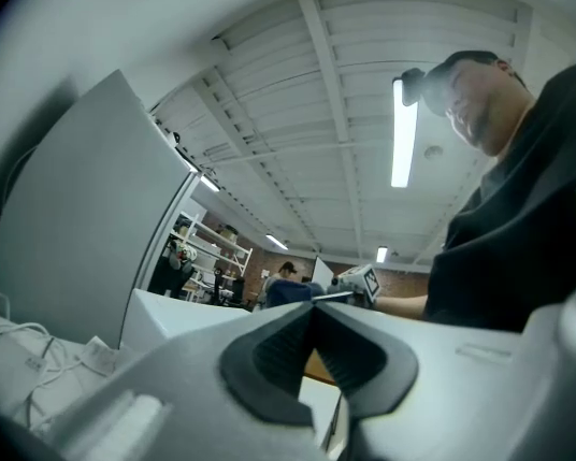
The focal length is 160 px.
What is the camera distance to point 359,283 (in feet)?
0.987

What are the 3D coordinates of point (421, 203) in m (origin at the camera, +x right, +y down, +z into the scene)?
(2.170, -0.423, 2.117)

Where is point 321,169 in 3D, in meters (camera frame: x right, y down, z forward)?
(0.494, -0.914, 2.275)

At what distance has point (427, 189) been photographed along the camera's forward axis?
1.840 m

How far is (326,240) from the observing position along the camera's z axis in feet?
15.075

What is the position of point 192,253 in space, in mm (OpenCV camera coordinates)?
(-1127, 273, 1807)

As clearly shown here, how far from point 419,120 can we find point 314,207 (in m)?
2.389

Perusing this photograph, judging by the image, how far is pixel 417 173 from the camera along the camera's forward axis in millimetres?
1685

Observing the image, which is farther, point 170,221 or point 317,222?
point 317,222

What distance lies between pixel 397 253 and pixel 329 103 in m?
4.217

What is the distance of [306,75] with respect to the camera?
3.803 ft

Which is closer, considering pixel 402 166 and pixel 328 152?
pixel 402 166

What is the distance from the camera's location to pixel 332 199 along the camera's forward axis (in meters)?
2.841

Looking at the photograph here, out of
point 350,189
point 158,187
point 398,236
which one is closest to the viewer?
point 158,187

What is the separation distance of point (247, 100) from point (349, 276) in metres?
2.144

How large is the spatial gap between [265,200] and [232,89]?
2.276 metres

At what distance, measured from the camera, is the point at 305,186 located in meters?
2.755

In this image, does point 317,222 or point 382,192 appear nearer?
point 382,192

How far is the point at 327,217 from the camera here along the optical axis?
3.473 metres

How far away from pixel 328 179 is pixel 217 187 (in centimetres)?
198.6

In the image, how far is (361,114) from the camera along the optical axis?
1328mm

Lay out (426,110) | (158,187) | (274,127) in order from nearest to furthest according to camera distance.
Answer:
(158,187) < (426,110) < (274,127)

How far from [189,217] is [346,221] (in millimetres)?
3214
